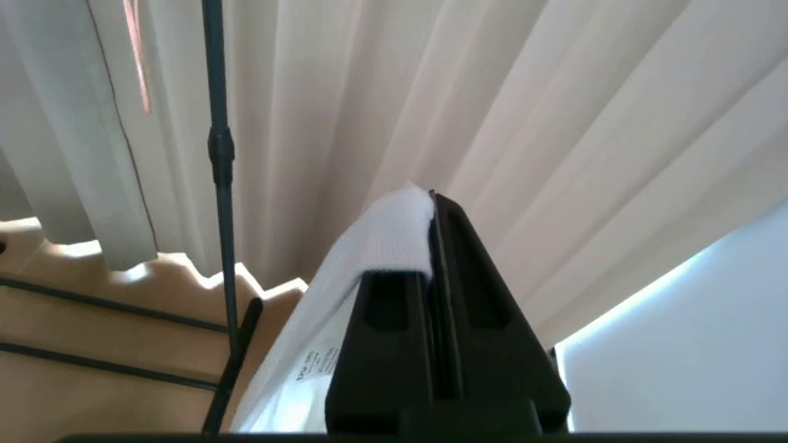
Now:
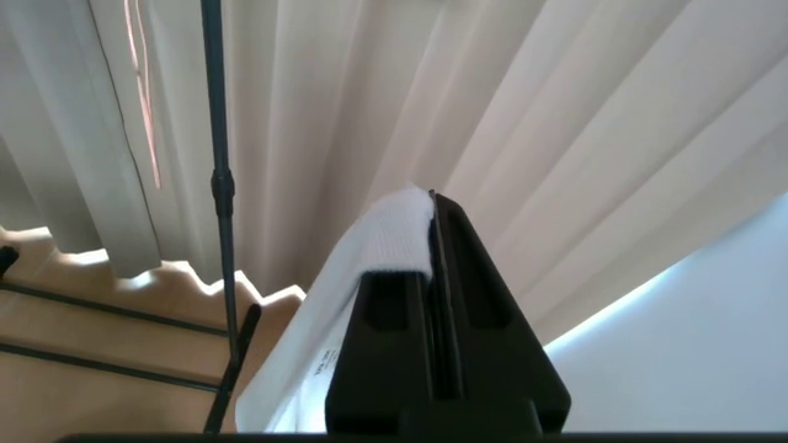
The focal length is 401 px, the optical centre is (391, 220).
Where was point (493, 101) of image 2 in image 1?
[516, 69]
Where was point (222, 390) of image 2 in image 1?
[221, 389]
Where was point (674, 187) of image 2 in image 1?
[706, 166]
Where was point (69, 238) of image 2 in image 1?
[60, 228]
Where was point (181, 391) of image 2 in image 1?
[178, 390]
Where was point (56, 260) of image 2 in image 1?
[45, 251]
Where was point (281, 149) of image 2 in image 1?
[285, 127]
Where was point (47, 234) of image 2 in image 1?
[36, 225]
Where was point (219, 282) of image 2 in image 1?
[219, 275]
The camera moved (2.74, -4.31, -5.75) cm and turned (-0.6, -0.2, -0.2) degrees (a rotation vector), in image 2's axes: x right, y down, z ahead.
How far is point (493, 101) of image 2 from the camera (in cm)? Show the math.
Match in image 1: (516, 69)
Lens distortion: small
Without the rotation = (516, 69) rotated by (0.6, 0.2, 0.2) degrees = (519, 64)
Disparity in y = 64 - 101 = -37 px
Pixels from centre = 64 - 220 = -156 px
Depth = (focal length * move down - pixels from centre * move ahead) / disparity = (401 * (-4.31) - (-156) * (-5.75)) / (-37) = (-1728.31 - 897) / (-37) = -2625.31 / (-37) = 71.0 cm
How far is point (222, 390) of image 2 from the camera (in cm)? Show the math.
Match in image 1: (221, 389)
Lens distortion: small
Without the rotation = (221, 389) rotated by (0.6, 0.2, 0.2) degrees = (223, 383)
Disparity in y = 383 - 390 = -7 px, too small to triangulate
Depth ~ 112.4 cm
